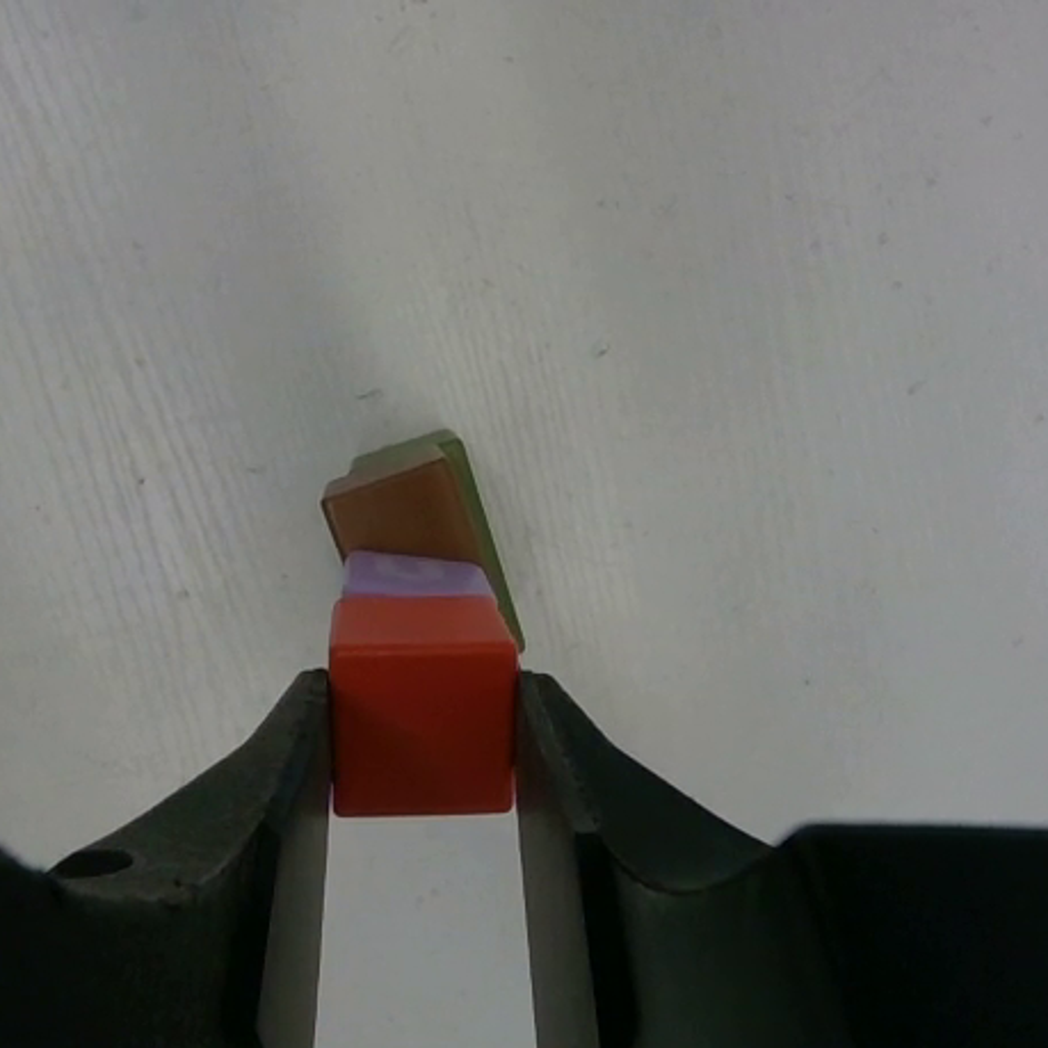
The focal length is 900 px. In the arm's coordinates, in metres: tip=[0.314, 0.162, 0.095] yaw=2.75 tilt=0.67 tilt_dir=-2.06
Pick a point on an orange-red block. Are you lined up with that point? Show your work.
Orange-red block: at (421, 724)
Where the gripper would land if lowered straight down: (432, 670)
Gap right in the picture: about -0.003 m
Gap up in the picture: about -0.007 m
Picture right, in the arm's axes = (cos(yaw), sin(yaw)) = (cos(2.75), sin(2.75)) = (-0.924, 0.382)
Picture up, in the arm's axes = (-sin(yaw), cos(yaw)) = (-0.382, -0.924)
Move = gap right * picture right + gap up * picture up = -0.003 * (-0.924, 0.382) + (-0.007) * (-0.382, -0.924) = (0.005, 0.005) m
Goal = tip + move = (0.314, 0.162) + (0.005, 0.005) = (0.319, 0.167) m
Distance to move = sqrt(0.005^2 + 0.005^2) = 0.007 m
Lined up (within 0.02 m)? 0.007 < 0.02, so yes
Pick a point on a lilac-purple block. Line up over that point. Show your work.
Lilac-purple block: at (416, 576)
Where the gripper would land if lowered straight down: (432, 670)
Gap right in the picture: about -0.001 m
Gap up in the picture: about 0.008 m
Picture right, in the arm's axes = (cos(yaw), sin(yaw)) = (cos(2.75), sin(2.75)) = (-0.924, 0.382)
Picture up, in the arm's axes = (-sin(yaw), cos(yaw)) = (-0.382, -0.924)
Move = gap right * picture right + gap up * picture up = -0.001 * (-0.924, 0.382) + 0.008 * (-0.382, -0.924) = (-0.002, -0.008) m
Goal = tip + move = (0.314, 0.162) + (-0.002, -0.008) = (0.312, 0.154) m
Distance to move = sqrt((-0.002)^2 + (-0.008)^2) = 0.008 m
Already lined up (within 0.02 m)? 0.008 < 0.02, so yes
